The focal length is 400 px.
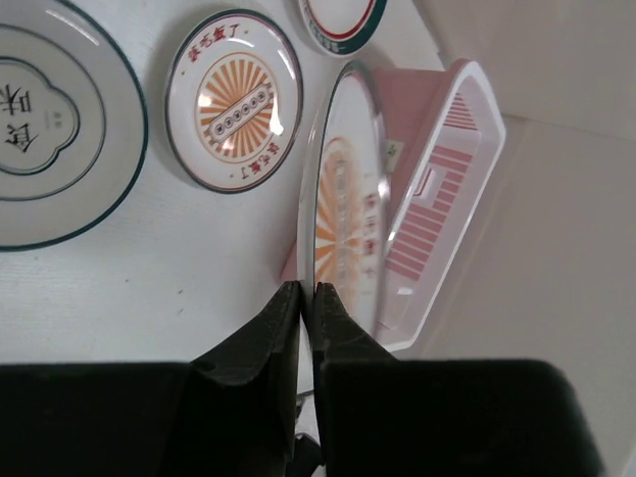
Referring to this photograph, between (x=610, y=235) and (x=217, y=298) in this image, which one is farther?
(x=610, y=235)

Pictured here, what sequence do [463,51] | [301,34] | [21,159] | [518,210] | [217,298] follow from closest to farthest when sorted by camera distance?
1. [21,159]
2. [301,34]
3. [217,298]
4. [463,51]
5. [518,210]

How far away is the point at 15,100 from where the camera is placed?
10.76 inches

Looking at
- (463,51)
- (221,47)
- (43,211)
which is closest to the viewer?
(43,211)

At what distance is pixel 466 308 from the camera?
2.882ft

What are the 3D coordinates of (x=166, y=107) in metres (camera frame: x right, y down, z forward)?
(-0.132, -0.114, 0.351)

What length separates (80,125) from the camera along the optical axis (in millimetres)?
309

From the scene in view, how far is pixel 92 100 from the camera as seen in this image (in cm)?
30.9

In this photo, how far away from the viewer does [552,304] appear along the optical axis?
2.600 ft

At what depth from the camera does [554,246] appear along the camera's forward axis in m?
0.808

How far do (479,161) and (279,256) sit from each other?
41.5 centimetres

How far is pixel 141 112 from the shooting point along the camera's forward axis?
0.335 metres

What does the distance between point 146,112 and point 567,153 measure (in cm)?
82.4

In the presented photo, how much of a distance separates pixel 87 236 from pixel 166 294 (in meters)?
0.118

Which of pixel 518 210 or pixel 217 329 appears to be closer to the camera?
pixel 217 329

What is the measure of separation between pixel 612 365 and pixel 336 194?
31.98 inches

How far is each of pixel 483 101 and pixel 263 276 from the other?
0.405 m

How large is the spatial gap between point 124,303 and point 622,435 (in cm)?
85.6

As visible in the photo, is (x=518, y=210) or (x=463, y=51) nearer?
(x=463, y=51)

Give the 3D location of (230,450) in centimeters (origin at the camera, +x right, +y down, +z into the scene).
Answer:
(-1.1, 2.8, 5.1)

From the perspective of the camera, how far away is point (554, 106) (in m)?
0.764

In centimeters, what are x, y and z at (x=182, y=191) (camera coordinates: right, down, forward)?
(-13.7, -4.7, 40.6)

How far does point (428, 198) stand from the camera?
2.497 ft
